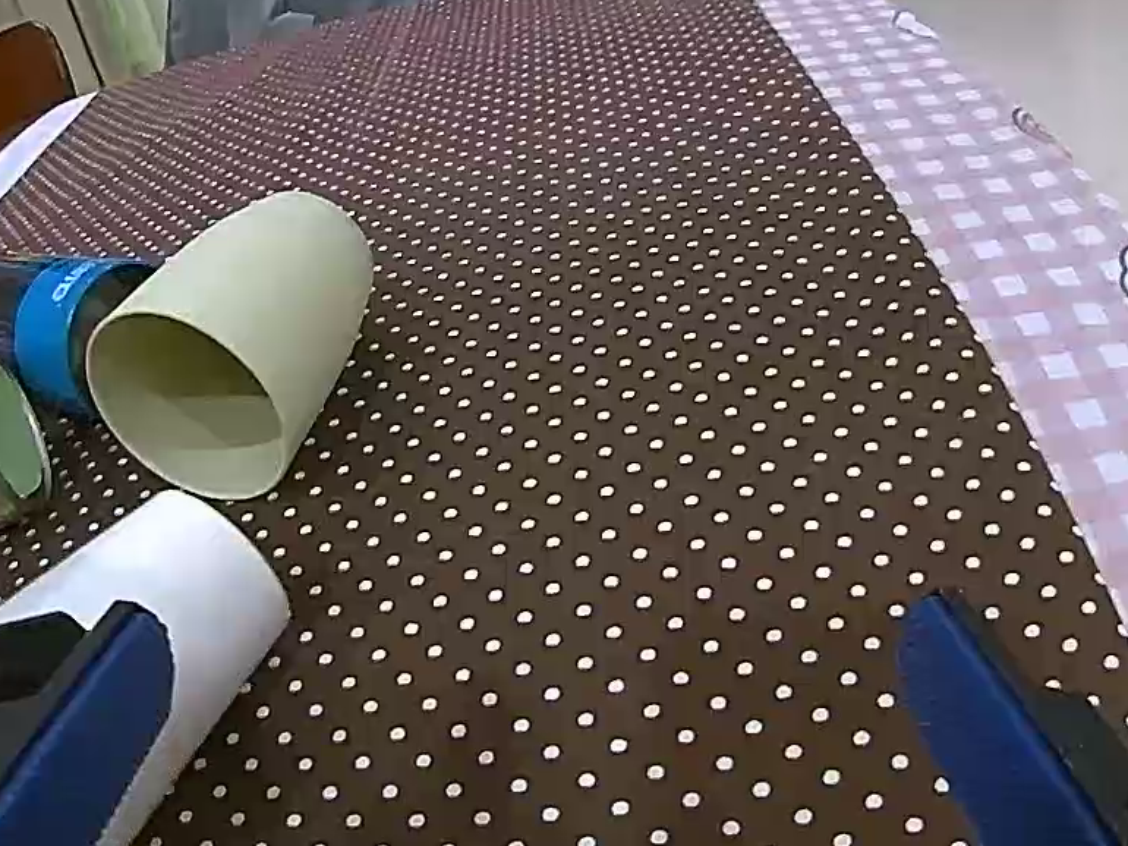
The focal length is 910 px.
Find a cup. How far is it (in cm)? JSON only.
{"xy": [283, 313], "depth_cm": 28.0}
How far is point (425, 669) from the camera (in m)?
0.230
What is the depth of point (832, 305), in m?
0.315
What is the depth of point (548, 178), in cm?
43.6
